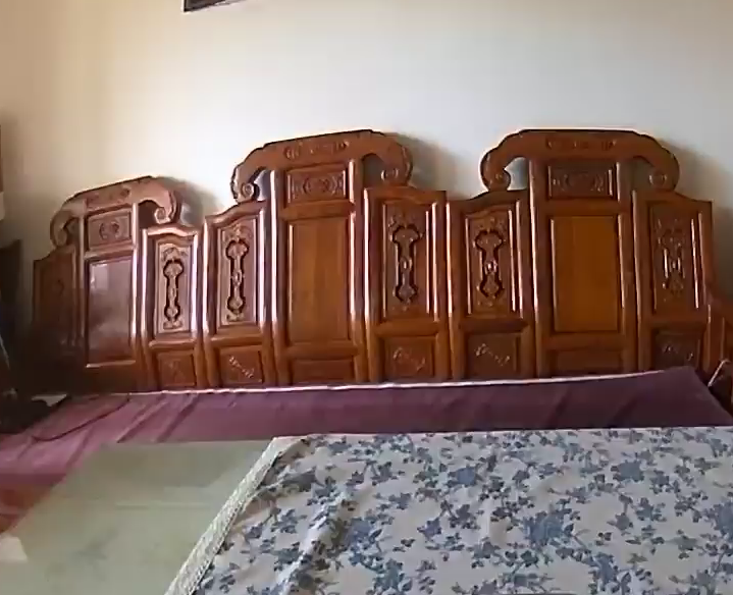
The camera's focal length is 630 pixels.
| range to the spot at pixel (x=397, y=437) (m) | 1.00 |
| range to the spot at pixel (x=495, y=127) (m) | 1.65 |
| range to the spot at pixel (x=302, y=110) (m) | 1.76 |
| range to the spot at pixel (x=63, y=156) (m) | 1.96 |
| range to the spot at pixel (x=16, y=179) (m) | 2.01 |
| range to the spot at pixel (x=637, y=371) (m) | 1.52 |
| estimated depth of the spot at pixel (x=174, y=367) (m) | 1.83 |
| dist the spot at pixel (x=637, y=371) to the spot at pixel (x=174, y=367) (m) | 1.32 |
